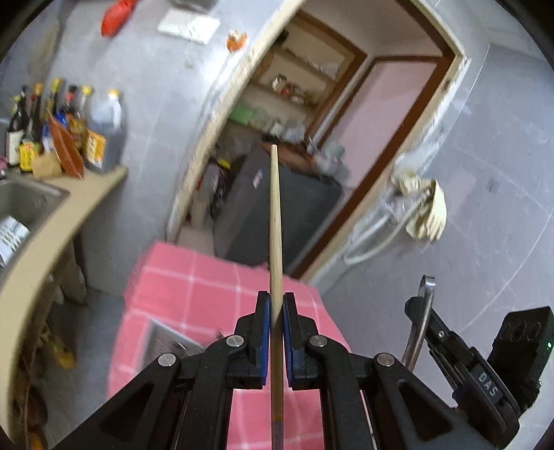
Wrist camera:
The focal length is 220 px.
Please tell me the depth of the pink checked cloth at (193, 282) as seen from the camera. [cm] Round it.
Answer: 41 cm
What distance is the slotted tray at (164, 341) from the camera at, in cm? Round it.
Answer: 29 cm
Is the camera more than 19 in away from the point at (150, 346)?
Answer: no
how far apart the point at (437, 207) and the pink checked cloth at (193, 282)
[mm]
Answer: 826 mm
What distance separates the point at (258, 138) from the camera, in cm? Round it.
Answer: 189 cm
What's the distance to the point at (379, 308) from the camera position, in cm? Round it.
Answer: 82 cm
